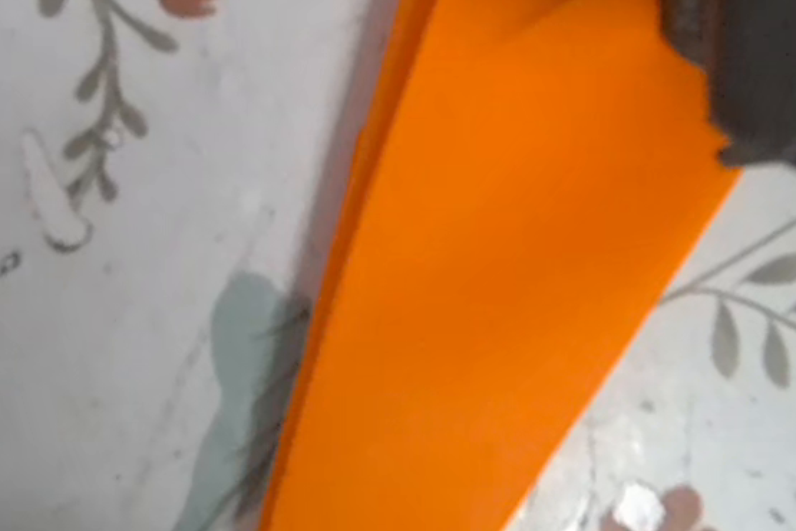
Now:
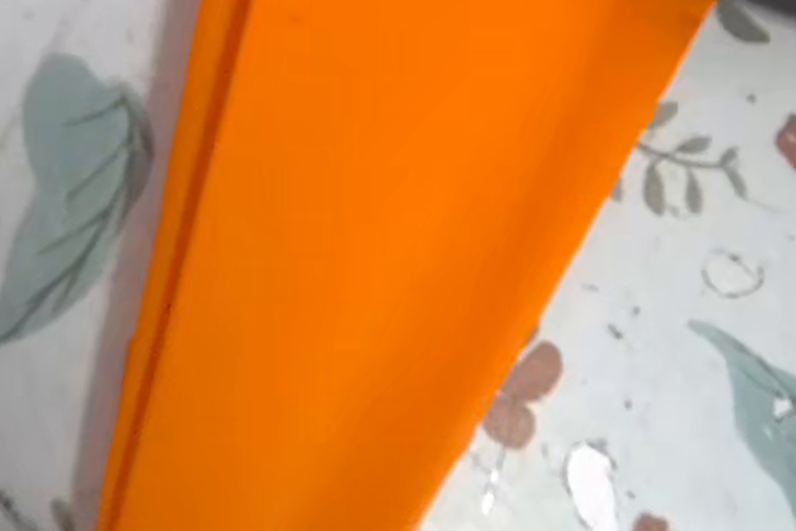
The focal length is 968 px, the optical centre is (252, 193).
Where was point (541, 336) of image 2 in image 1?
[703, 522]
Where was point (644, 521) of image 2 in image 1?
out of view
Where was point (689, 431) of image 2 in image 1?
out of view
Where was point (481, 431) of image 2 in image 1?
out of view
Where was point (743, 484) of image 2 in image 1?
out of view
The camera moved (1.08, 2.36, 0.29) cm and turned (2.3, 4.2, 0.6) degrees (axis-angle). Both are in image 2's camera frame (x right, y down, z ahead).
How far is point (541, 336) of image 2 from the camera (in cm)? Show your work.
In image 1: (703, 522)
Lens distortion: small, but non-square pixels can throw off triangulation
Depth by eye ~ 10.7 cm
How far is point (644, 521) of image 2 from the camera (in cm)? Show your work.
In image 1: out of view, so can't triangulate
Depth by eye ~ 11.2 cm
